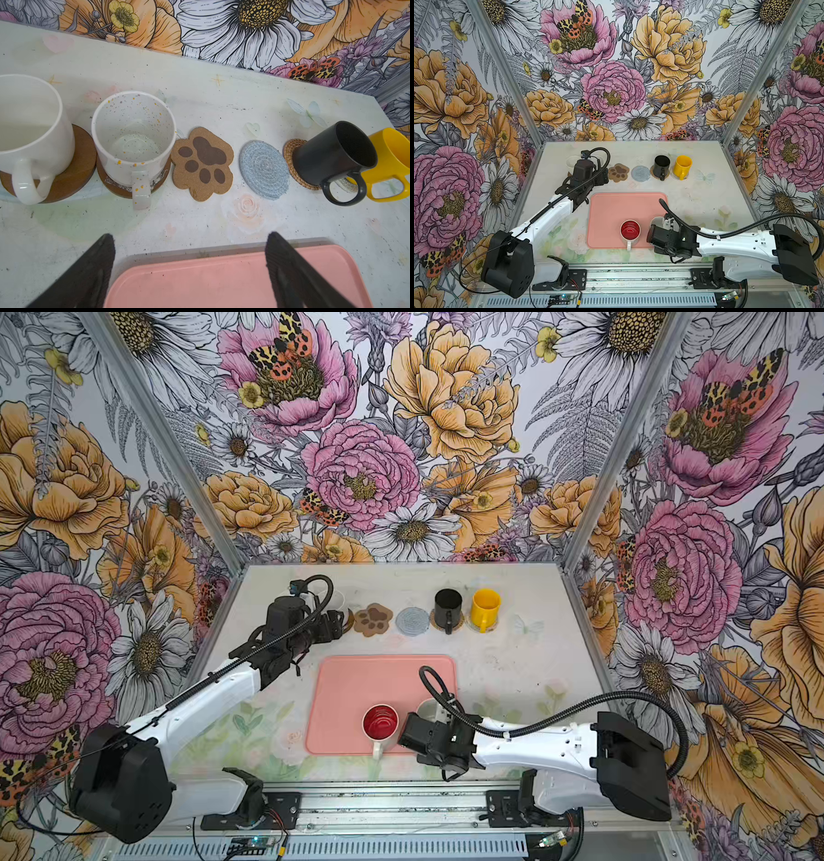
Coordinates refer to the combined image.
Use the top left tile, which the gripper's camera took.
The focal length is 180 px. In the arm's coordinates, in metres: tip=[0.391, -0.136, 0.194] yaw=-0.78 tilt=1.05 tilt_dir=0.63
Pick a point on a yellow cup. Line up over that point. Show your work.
Yellow cup: pixel (390, 163)
Spot straight below the gripper: (152, 257)
Error right in the image ≈ 0.385 m
Error up in the image ≈ 0.126 m
Image right, in the arm's axes = (cos(yaw), sin(yaw)) = (cos(-0.78), sin(-0.78)) = (0.711, -0.703)
Image up, in the arm's axes = (-sin(yaw), cos(yaw)) = (0.703, 0.711)
Move = error right * image right + error up * image up = 0.385 * (0.711, -0.703) + 0.126 * (0.703, 0.711) = (0.362, -0.181) m
Target = tip + move = (0.391, -0.136) + (0.362, -0.181) = (0.753, -0.317) m
Distance to move = sqrt(0.362^2 + (-0.181)^2) = 0.405 m
Lined up before moving (within 0.02 m)? 0.405 >= 0.02, so no
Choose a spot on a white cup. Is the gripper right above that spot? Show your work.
White cup: pixel (6, 124)
Spot straight below the gripper: (152, 257)
Error right in the image ≈ -0.178 m
Error up in the image ≈ 0.116 m
Image right, in the arm's axes = (cos(yaw), sin(yaw)) = (cos(-0.78), sin(-0.78)) = (0.711, -0.703)
Image up, in the arm's axes = (-sin(yaw), cos(yaw)) = (0.703, 0.711)
Move = error right * image right + error up * image up = -0.178 * (0.711, -0.703) + 0.116 * (0.703, 0.711) = (-0.045, 0.208) m
Target = tip + move = (0.391, -0.136) + (-0.045, 0.208) = (0.346, 0.072) m
Distance to move = sqrt((-0.045)^2 + 0.208^2) = 0.213 m
Lined up (within 0.02 m)? 0.213 >= 0.02, so no
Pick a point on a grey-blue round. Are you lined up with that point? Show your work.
Grey-blue round: pixel (264, 169)
Spot straight below the gripper: (152, 257)
Error right in the image ≈ 0.194 m
Error up in the image ≈ 0.133 m
Image right, in the arm's axes = (cos(yaw), sin(yaw)) = (cos(-0.78), sin(-0.78)) = (0.711, -0.703)
Image up, in the arm's axes = (-sin(yaw), cos(yaw)) = (0.703, 0.711)
Move = error right * image right + error up * image up = 0.194 * (0.711, -0.703) + 0.133 * (0.703, 0.711) = (0.231, -0.042) m
Target = tip + move = (0.391, -0.136) + (0.231, -0.042) = (0.622, -0.178) m
Distance to move = sqrt(0.231^2 + (-0.042)^2) = 0.235 m
Lined up (within 0.02 m)? 0.235 >= 0.02, so no
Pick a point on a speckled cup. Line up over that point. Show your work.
Speckled cup: pixel (134, 134)
Spot straight below the gripper: (152, 257)
Error right in the image ≈ -0.045 m
Error up in the image ≈ 0.152 m
Image right, in the arm's axes = (cos(yaw), sin(yaw)) = (cos(-0.78), sin(-0.78)) = (0.711, -0.703)
Image up, in the arm's axes = (-sin(yaw), cos(yaw)) = (0.703, 0.711)
Move = error right * image right + error up * image up = -0.045 * (0.711, -0.703) + 0.152 * (0.703, 0.711) = (0.075, 0.140) m
Target = tip + move = (0.391, -0.136) + (0.075, 0.140) = (0.466, 0.004) m
Distance to move = sqrt(0.075^2 + 0.140^2) = 0.159 m
Lined up before moving (within 0.02 m)? 0.159 >= 0.02, so no
